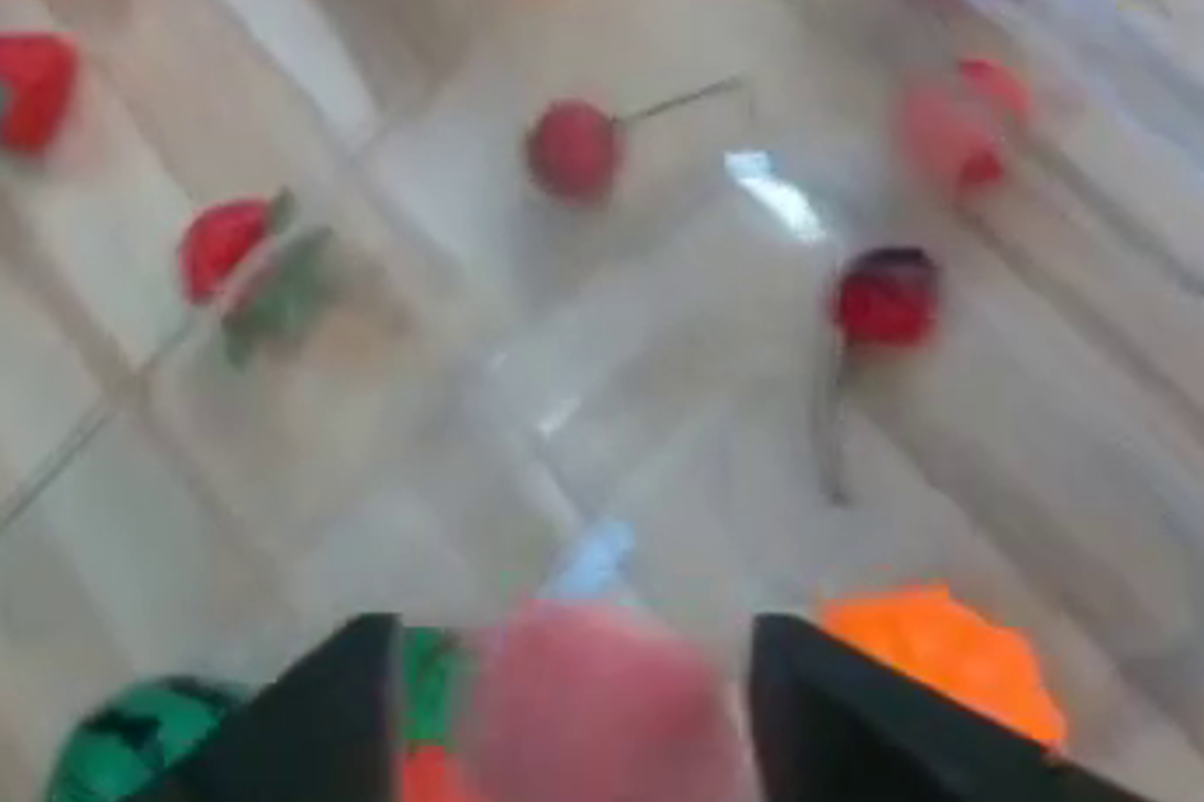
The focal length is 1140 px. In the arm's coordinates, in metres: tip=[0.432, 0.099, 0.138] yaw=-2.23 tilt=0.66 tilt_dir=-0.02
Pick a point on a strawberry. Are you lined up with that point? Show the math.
Strawberry: pixel (15, 71)
Spot straight below the gripper: (828, 656)
Error right in the image ≈ -0.213 m
Error up in the image ≈ 0.162 m
Image right, in the arm's axes = (cos(yaw), sin(yaw)) = (cos(-2.23), sin(-2.23)) = (-0.612, -0.790)
Image up, in the arm's axes = (-sin(yaw), cos(yaw)) = (0.790, -0.612)
Move = error right · image right + error up · image up = -0.213 · (-0.612, -0.790) + 0.162 · (0.790, -0.612) = (0.258, 0.069) m
Target = tip + move = (0.432, 0.099) + (0.258, 0.069) = (0.690, 0.168) m
Distance to move = √(0.258² + 0.069²) = 0.267 m
Lined up (within 0.02 m)? 0.267 ≥ 0.02, so no
